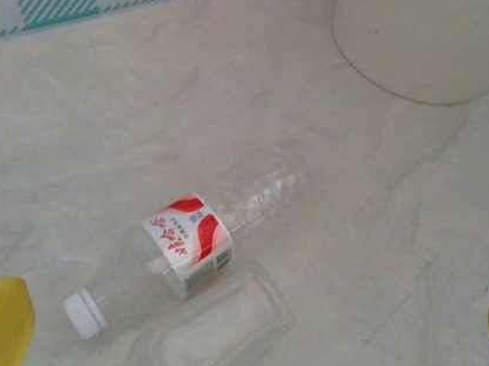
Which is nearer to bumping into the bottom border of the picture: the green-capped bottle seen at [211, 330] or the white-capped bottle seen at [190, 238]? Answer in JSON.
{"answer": "the green-capped bottle"}

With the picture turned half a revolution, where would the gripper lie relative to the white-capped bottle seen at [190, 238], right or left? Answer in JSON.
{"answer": "left"}

